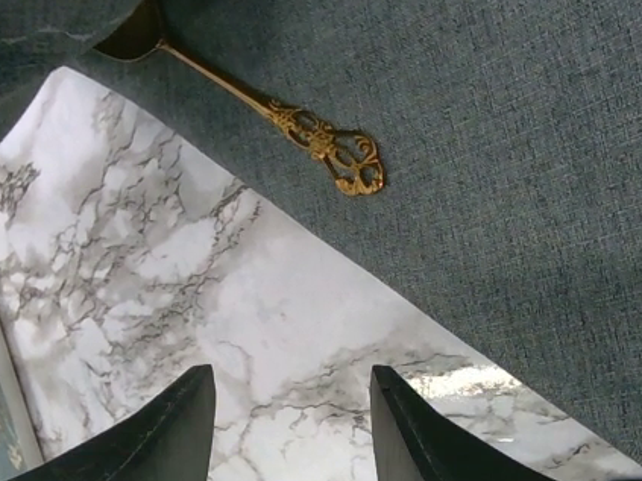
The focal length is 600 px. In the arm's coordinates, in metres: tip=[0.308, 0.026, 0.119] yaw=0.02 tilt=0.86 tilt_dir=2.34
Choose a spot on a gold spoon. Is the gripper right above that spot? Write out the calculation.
Gold spoon: pixel (349, 152)
Going straight down, the gripper lands at: (462, 292)
Gap right in the image ≈ -0.052 m
Gap up in the image ≈ 0.050 m
Image right, in the arm's axes = (cos(yaw), sin(yaw)) = (cos(0.02), sin(0.02)) = (1.000, 0.020)
Image up, in the arm's axes = (-sin(yaw), cos(yaw)) = (-0.020, 1.000)
Move = gap right × image right + gap up × image up = -0.052 × (1.000, 0.020) + 0.050 × (-0.020, 1.000) = (-0.053, 0.049) m
Target = tip + move = (0.308, 0.026) + (-0.053, 0.049) = (0.255, 0.075) m
Length of the move = √((-0.053)² + 0.049²) = 0.072 m
Lined up (within 0.02 m)? 0.072 ≥ 0.02, so no
